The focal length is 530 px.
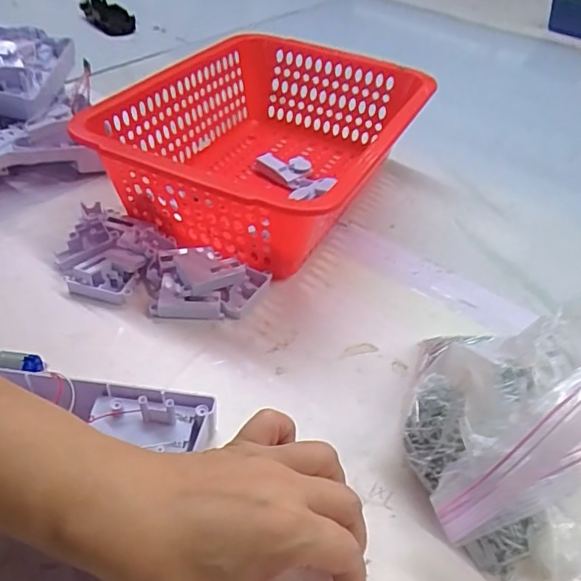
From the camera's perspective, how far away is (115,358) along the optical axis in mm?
360

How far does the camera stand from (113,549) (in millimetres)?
193

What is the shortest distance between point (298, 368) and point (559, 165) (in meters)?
0.450

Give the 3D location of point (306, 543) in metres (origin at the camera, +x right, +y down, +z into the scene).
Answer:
(0.007, 0.102, 0.209)

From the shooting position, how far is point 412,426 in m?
0.307

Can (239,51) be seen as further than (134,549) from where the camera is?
Yes

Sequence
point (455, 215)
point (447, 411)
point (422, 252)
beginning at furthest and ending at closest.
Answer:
point (455, 215) > point (422, 252) > point (447, 411)

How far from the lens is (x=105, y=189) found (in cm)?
49.5

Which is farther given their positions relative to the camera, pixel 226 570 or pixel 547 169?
pixel 547 169

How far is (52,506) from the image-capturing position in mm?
196

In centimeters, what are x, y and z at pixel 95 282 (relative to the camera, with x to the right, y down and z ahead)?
(-14.7, -0.6, 39.9)

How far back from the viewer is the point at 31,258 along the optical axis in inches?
16.81

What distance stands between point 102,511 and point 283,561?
0.074m

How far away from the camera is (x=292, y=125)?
2.026 ft

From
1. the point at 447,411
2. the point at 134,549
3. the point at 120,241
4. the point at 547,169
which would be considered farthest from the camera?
the point at 547,169

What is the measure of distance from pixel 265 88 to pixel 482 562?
527 millimetres

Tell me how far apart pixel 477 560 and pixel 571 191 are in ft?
1.490

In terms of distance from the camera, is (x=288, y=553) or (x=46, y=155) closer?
(x=288, y=553)

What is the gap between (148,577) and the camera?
19.4cm

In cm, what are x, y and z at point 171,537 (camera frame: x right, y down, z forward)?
(-4.6, 9.5, 19.8)

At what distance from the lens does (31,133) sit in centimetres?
50.2

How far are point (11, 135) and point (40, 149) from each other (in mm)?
45

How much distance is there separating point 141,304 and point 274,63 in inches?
14.10
